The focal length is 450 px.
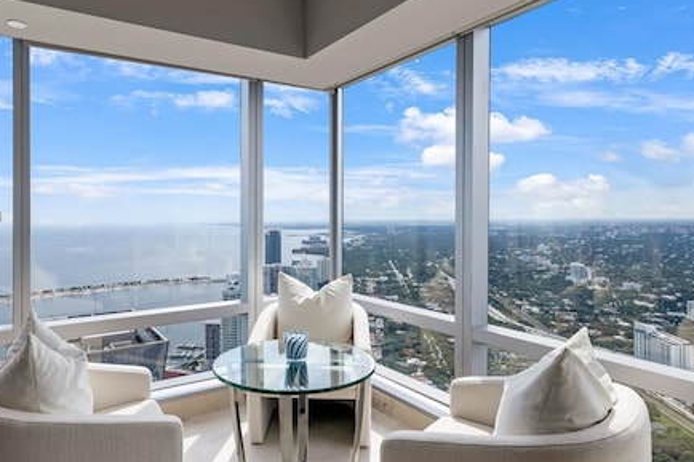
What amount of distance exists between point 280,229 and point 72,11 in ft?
7.17

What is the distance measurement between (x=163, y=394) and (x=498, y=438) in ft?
8.27

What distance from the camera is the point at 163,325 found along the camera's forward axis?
3.27 meters

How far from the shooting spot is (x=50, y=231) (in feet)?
9.41

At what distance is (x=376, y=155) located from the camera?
3665 mm

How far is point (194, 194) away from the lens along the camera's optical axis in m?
3.49

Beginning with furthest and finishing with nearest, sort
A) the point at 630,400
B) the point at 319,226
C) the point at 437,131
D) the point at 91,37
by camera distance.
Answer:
the point at 319,226 → the point at 437,131 → the point at 91,37 → the point at 630,400

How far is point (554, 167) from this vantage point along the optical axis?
253cm

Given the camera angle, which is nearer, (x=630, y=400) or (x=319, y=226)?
(x=630, y=400)

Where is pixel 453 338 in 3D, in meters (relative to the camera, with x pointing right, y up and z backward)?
(0.66, -0.68, -2.98)

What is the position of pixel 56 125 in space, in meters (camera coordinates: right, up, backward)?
(-1.96, 0.71, -2.86)

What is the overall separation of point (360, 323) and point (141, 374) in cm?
138

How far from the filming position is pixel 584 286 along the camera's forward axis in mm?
2421

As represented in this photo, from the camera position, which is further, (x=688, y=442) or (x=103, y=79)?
(x=103, y=79)

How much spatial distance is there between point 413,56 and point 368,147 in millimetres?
794

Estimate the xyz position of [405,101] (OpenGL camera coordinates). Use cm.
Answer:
(42, 97, -340)

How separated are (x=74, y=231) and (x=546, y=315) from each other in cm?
301

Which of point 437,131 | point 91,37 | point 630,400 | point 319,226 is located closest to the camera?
point 630,400

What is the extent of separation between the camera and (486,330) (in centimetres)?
282

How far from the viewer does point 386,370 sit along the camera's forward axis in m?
3.55

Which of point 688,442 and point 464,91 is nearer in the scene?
point 688,442

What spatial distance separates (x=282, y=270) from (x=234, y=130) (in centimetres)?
126

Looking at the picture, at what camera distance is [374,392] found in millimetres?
3329
